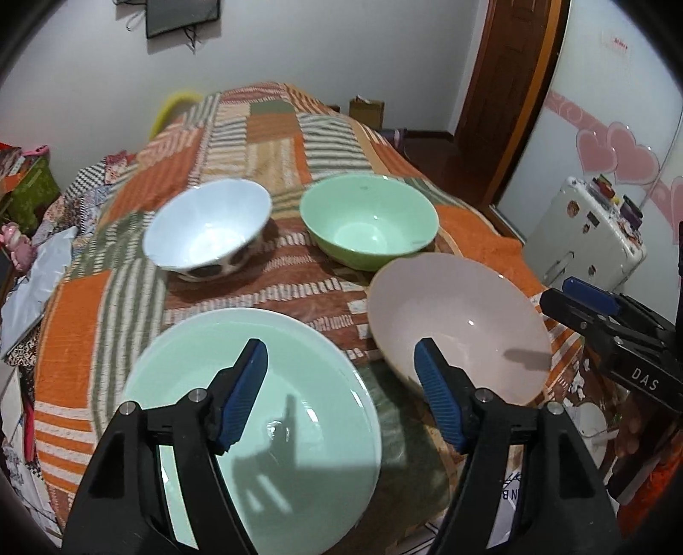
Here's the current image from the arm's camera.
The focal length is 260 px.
camera-to-pale pink bowl at column 465, row 325 distance - 22.4 cm
distance the patchwork blanket at column 273, row 128 to the white bowl at column 209, row 222 - 32.6 cm
the green bowl at column 372, row 222 distance from viewpoint - 31.9 cm
estimated depth of the white bowl at column 209, row 222 - 28.5 cm
relative depth the surface at column 444, row 294 wrt the pale mint plate at column 299, row 376 - 5.8 cm
the surface at column 344, row 297 or the patchwork blanket at column 273, row 128 in front - The surface at column 344, row 297
the surface at column 304, row 119/the surface at column 191, row 193 farther from lens - The surface at column 304, row 119
range to the surface at column 431, row 228 - 25.7 cm
